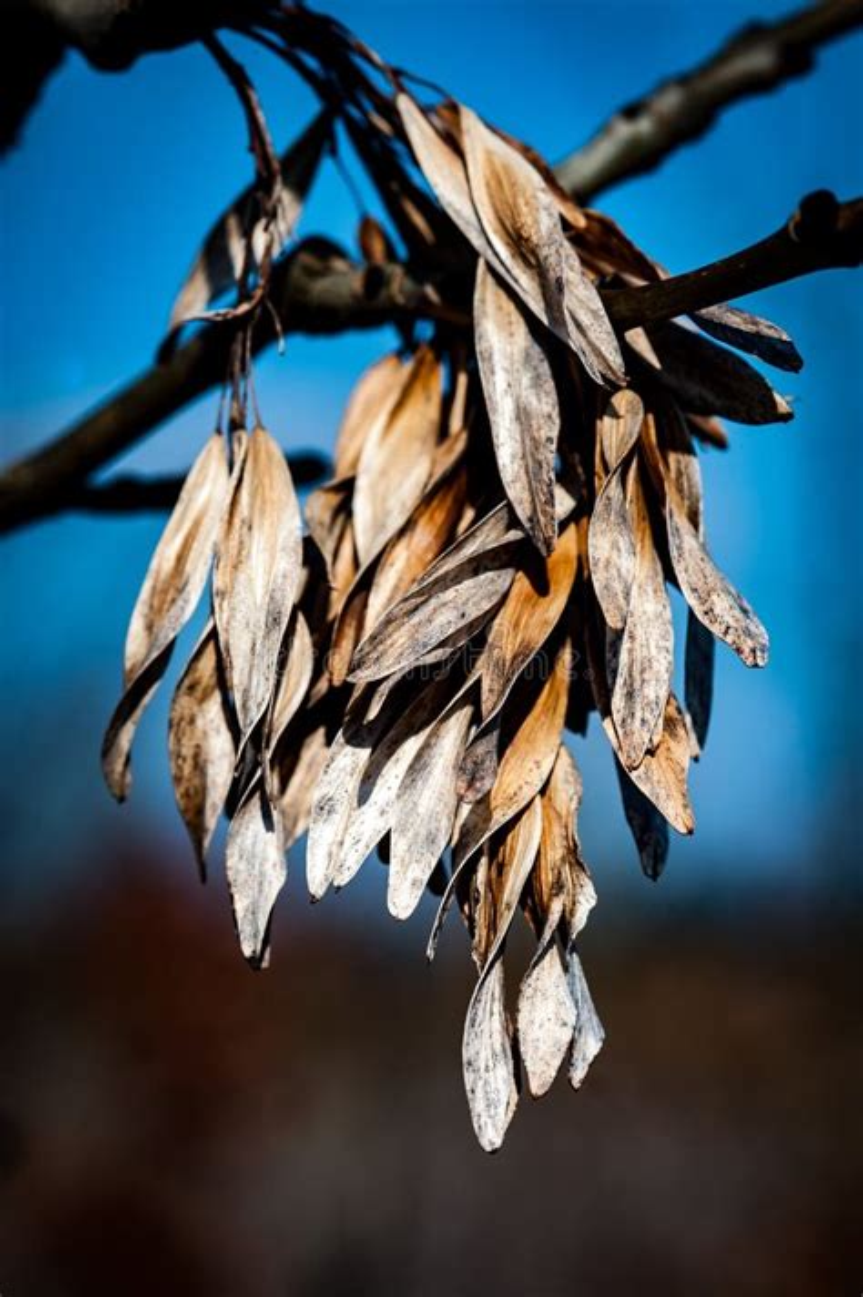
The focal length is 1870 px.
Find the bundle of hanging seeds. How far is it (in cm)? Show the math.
Pixel: (450, 567)
Endpoints: (459, 112), (477, 1132)
Apparent size = sqrt((477 - 459)^2 + (1132 - 112)^2) = 1020 px
True size ≈ 12.0 cm
Depth = focal length * true size / apparent size = 1870 * 12.0 / 1020 = 22.0 cm
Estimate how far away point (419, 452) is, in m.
0.240
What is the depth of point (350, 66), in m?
0.259
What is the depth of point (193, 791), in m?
0.229
